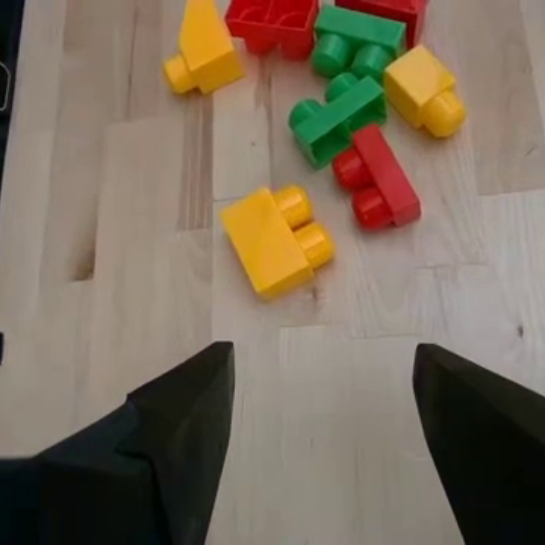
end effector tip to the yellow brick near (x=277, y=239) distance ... 21.0 centimetres
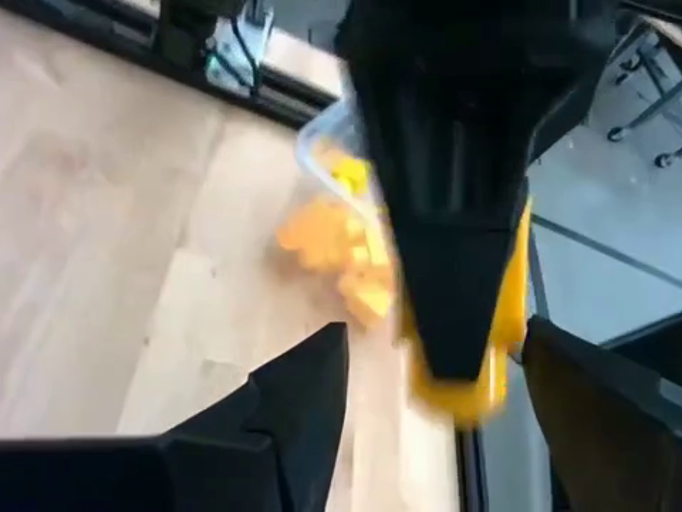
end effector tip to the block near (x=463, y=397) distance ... 1.6 centimetres
